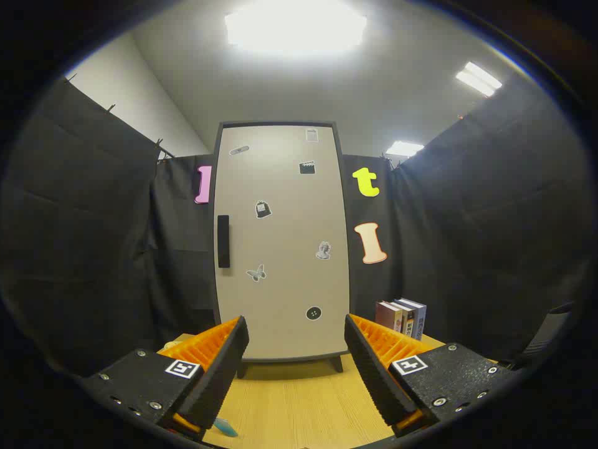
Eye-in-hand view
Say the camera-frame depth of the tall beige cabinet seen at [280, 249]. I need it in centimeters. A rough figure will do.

Roughly 49 cm.

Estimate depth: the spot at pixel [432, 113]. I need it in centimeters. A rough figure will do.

182 cm or so.

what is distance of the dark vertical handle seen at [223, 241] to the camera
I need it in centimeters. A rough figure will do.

It's roughly 47 cm from the lens.

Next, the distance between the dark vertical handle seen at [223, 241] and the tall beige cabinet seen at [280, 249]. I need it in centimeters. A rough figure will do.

Best guess: 14 cm.

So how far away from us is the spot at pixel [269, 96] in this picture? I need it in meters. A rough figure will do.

It's 1.97 m away.

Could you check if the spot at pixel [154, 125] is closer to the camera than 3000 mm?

yep

